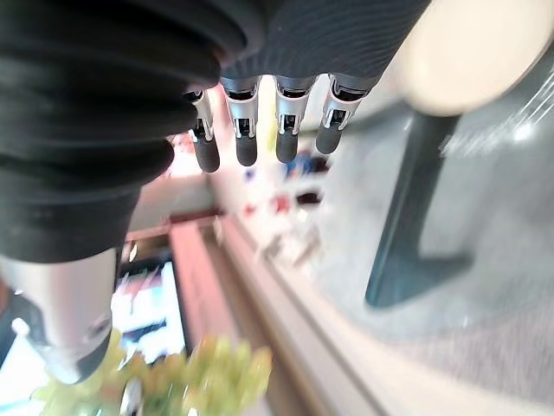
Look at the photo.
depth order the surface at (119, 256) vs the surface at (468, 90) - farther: the surface at (468, 90)
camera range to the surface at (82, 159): 2.1 inches
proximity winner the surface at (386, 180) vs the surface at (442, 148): the surface at (442, 148)
